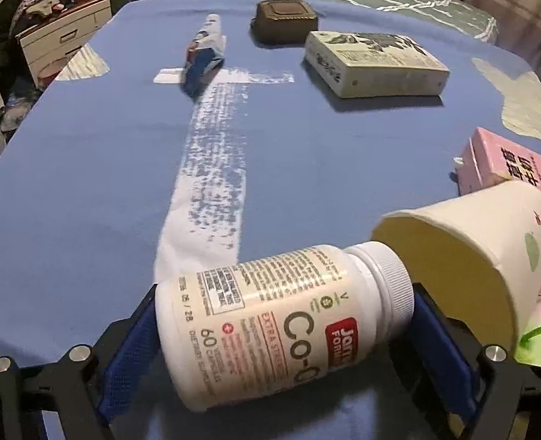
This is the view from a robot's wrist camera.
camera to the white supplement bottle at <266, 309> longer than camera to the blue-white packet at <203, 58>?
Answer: no
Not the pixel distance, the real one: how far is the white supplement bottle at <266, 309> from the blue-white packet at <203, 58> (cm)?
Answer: 19.5
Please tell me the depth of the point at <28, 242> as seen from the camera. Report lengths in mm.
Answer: 139
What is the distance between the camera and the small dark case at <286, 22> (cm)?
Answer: 26.5
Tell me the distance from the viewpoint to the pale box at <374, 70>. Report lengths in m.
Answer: 0.210
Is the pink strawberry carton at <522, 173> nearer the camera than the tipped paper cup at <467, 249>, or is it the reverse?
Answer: tipped paper cup
